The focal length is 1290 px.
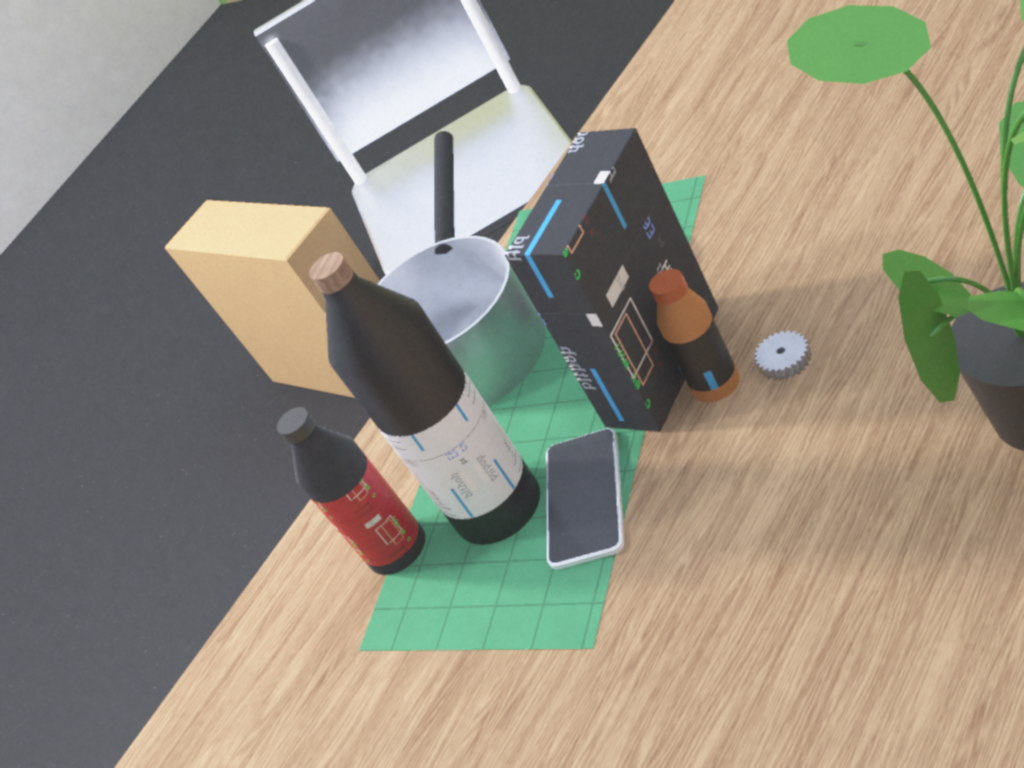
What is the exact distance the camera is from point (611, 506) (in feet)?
3.687

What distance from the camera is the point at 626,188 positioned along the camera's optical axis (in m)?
1.102

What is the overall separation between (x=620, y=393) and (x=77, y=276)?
332.4cm

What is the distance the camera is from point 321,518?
1294mm

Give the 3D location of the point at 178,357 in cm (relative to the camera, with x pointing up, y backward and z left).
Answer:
(7.2, -350.5, 90.4)

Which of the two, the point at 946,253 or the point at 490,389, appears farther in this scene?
the point at 490,389

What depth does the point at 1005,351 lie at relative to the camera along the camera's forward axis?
3.086ft

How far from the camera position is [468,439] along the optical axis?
3.578 ft

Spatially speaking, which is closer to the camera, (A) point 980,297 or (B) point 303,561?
(A) point 980,297

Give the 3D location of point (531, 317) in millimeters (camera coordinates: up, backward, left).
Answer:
(67, -1307, -20)

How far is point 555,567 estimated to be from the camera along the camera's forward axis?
3.638 ft

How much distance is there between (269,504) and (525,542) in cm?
184.5

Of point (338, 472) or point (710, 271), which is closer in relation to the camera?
point (338, 472)

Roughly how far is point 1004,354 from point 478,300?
61.9 cm

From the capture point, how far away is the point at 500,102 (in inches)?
107.50

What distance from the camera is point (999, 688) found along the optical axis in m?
0.872

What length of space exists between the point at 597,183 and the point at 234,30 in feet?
13.850

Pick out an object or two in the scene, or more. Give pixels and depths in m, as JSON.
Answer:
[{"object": "gear", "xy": [783, 355], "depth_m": 1.152}, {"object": "box", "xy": [608, 275], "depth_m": 1.086}]
